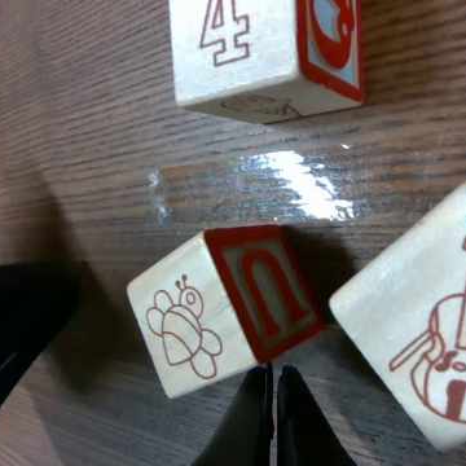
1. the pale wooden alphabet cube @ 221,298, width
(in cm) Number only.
2.8
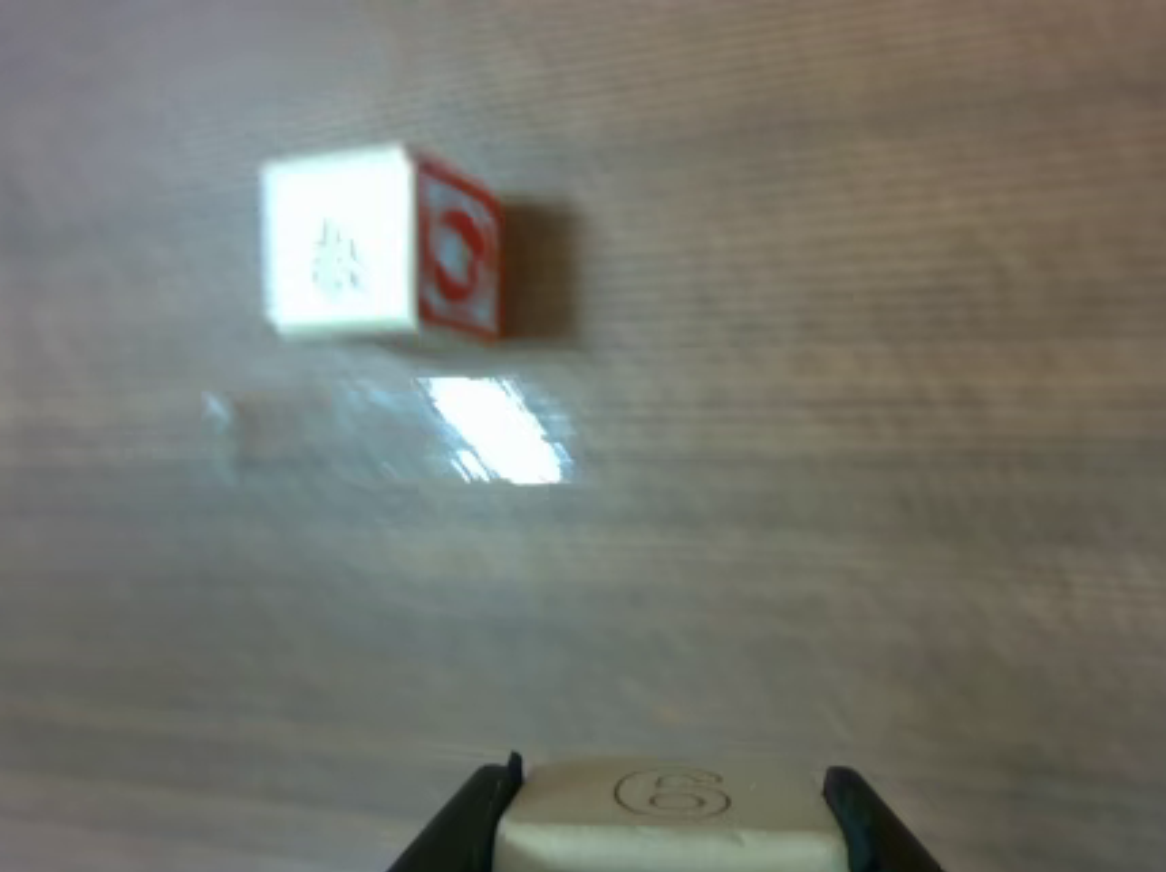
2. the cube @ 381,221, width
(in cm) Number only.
4.1
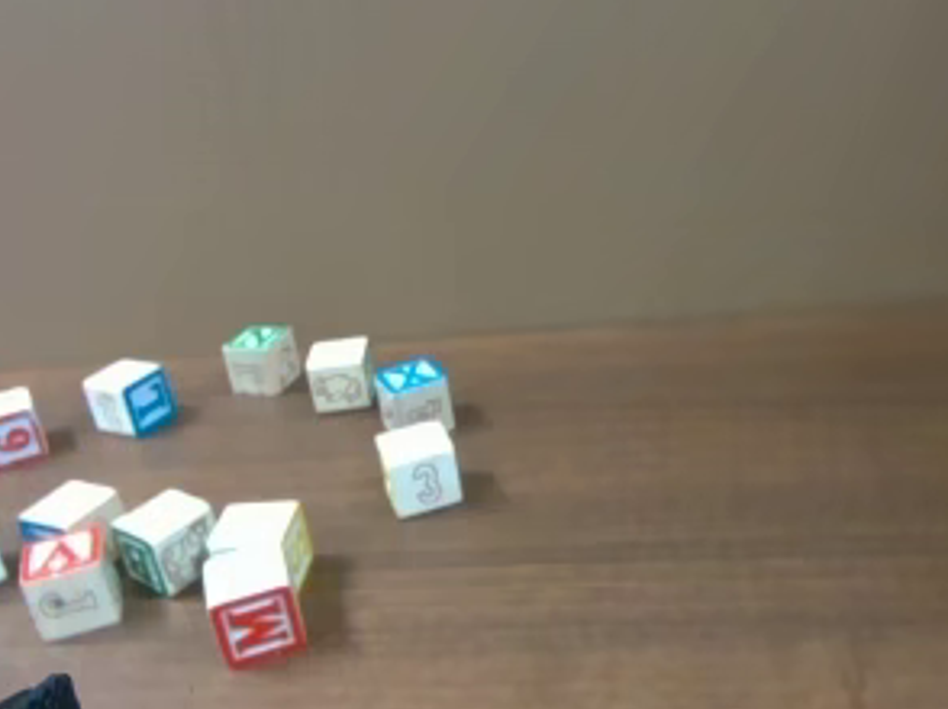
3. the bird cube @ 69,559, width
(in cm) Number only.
3.4
